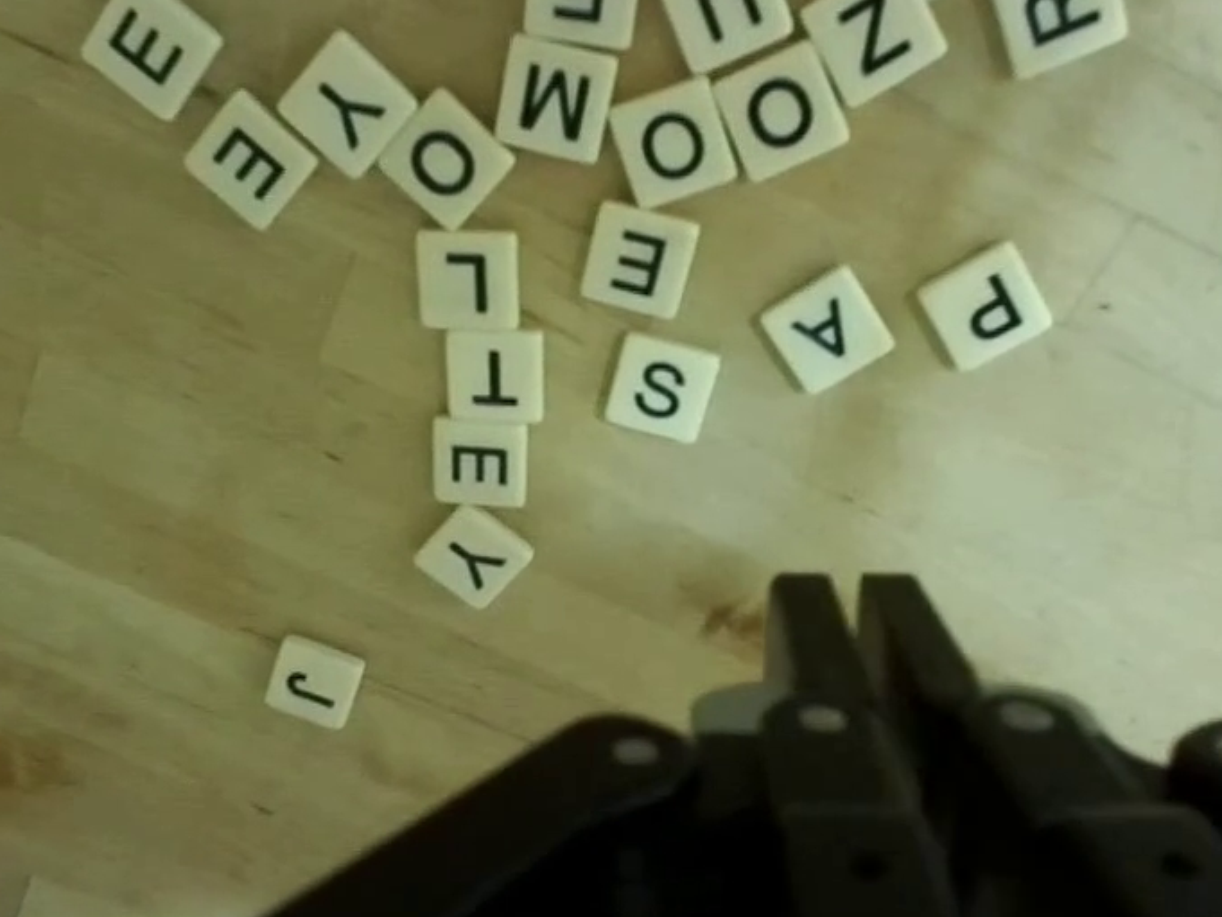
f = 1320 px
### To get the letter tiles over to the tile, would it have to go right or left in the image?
right

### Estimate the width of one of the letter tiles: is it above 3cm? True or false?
false

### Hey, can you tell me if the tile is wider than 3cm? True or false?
false

